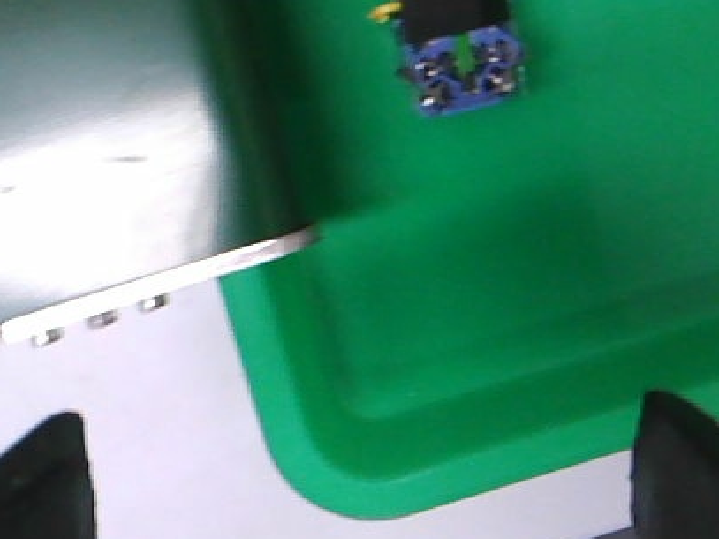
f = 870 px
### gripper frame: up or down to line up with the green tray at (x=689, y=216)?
down

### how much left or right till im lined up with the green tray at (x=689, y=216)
right by 10.8 cm

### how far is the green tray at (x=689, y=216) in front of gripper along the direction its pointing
18.2 cm

